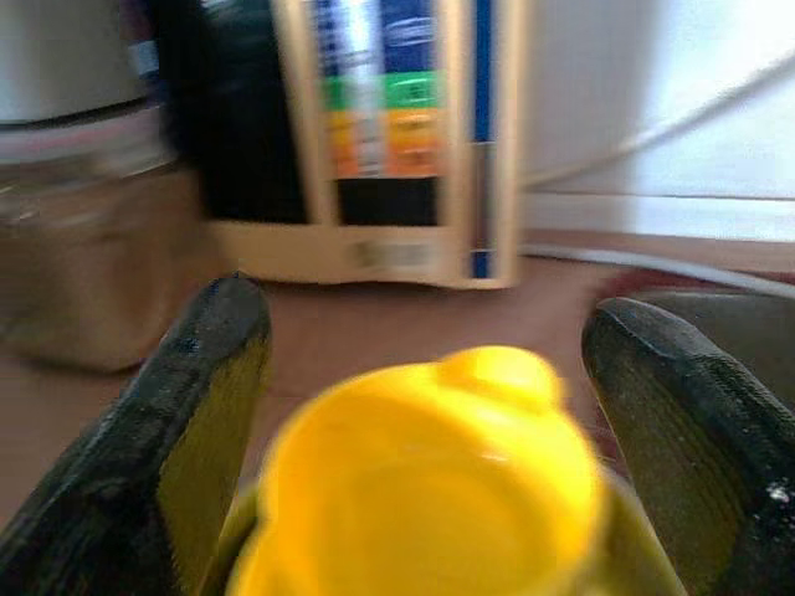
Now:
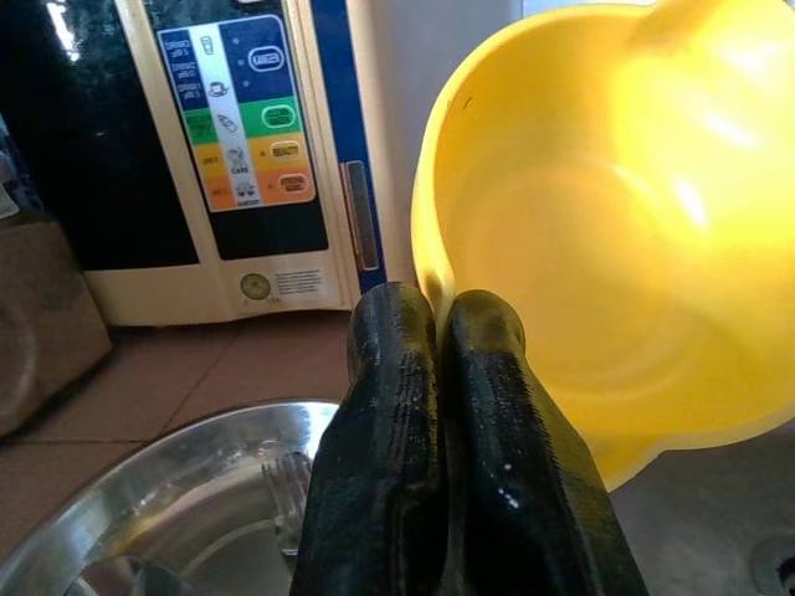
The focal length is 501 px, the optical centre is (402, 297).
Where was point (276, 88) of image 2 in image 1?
[423, 61]
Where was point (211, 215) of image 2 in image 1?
[334, 180]
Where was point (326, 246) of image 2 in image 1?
[441, 223]
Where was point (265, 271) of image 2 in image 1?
[376, 240]
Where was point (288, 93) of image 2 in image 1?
[435, 67]
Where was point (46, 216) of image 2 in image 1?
[182, 165]
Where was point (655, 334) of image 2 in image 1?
out of view
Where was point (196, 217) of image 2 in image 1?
[316, 182]
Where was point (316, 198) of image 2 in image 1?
[441, 174]
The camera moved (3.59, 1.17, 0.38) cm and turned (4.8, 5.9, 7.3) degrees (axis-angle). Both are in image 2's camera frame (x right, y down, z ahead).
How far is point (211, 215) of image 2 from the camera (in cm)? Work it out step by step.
Match in image 1: (334, 180)
Lens distortion: small
With the camera's turn undone = (334, 180) rotated by (-4.8, -5.9, -7.3) degrees = (270, 234)
Shift in x = 270 − 211 = 59 px
Pixels from centre = 270 − 402 = -132 px
Depth = (focal length × move right − pixels from centre × move ahead) / shift = (501 × 3.59 − (-132) × 0.38) / 59 = (1798.59 − (-50.16)) / 59 = 1848.75 / 59 = 31.3 cm
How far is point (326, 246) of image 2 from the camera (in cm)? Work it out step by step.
Match in image 1: (441, 223)
Lens distortion: small
With the camera's turn undone = (441, 223) rotated by (-4.8, -5.9, -7.3) degrees = (382, 264)
Shift in x = 382 − 326 = 56 px
Pixels from centre = 382 − 402 = -20 px
Depth = (focal length × move right − pixels from centre × move ahead) / shift = (501 × 3.59 − (-20) × 0.38) / 56 = (1798.59 − (-7.6)) / 56 = 1806.19 / 56 = 32.3 cm
